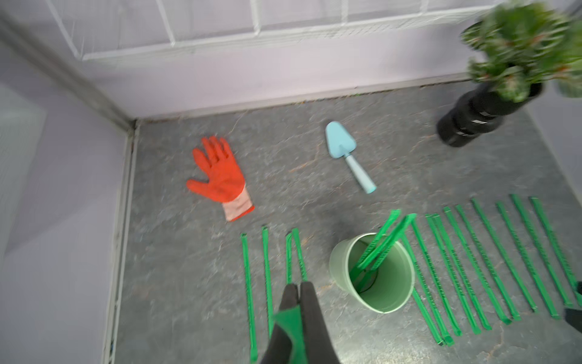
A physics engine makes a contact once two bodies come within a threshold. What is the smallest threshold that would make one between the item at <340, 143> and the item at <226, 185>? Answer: roughly 0.23 m
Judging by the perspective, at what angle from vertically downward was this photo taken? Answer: roughly 19 deg
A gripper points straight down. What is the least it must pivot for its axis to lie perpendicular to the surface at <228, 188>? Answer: roughly 1 deg
